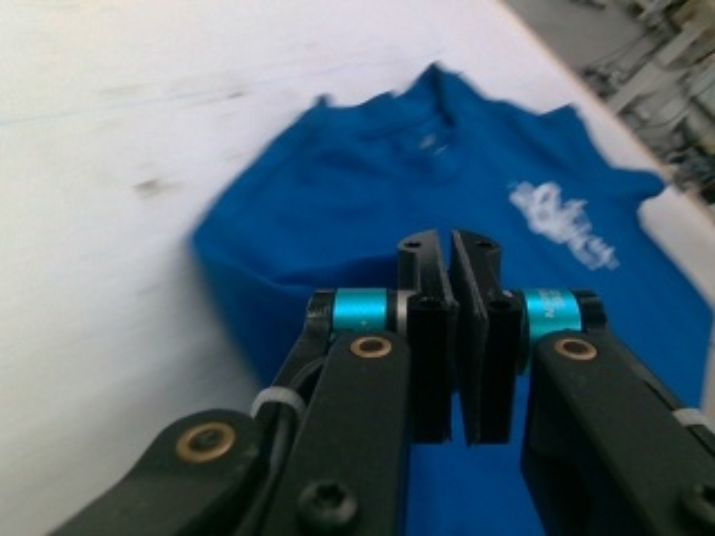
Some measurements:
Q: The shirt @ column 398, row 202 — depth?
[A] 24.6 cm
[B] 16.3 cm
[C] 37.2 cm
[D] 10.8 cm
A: [A] 24.6 cm
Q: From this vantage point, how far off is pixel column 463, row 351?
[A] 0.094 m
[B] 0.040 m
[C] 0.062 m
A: [A] 0.094 m
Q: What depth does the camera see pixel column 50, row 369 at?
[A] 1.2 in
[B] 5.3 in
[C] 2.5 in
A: [B] 5.3 in
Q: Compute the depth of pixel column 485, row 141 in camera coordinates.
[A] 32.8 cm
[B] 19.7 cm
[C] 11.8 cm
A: [A] 32.8 cm
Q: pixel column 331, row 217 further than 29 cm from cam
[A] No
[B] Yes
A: [A] No
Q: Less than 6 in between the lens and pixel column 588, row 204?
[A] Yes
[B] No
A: [B] No
